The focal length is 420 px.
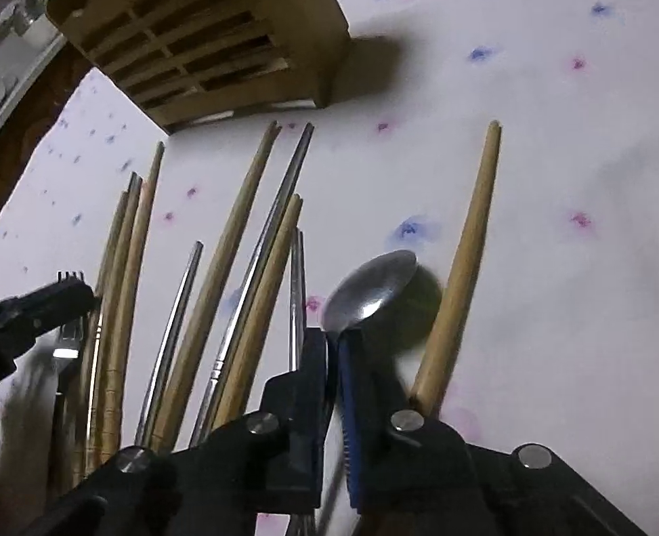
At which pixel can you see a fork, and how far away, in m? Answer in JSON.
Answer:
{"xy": [67, 353], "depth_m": 0.202}

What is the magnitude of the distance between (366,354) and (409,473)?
4.2 centimetres

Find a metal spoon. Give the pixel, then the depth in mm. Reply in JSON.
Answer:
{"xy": [372, 289], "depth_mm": 123}

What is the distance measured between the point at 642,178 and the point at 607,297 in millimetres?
45

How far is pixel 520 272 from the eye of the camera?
0.119 m

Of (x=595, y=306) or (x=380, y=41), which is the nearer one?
(x=595, y=306)

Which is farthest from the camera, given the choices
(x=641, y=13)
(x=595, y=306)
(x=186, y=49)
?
(x=186, y=49)

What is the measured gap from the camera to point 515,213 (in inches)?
5.03

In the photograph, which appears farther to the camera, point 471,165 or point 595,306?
point 471,165

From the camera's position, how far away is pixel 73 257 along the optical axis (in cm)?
26.0

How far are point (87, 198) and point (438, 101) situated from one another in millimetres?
276

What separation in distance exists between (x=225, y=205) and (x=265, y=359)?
87 millimetres

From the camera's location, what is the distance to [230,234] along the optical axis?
0.184 meters

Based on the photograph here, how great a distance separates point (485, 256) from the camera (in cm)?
12.7

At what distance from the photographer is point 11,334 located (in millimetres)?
164

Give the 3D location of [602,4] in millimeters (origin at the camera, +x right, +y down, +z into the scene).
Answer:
(140, -130, 145)

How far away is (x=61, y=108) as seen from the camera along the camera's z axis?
1.075 metres

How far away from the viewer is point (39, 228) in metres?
0.326

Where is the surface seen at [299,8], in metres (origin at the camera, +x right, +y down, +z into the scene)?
(-0.015, -0.127, 0.177)
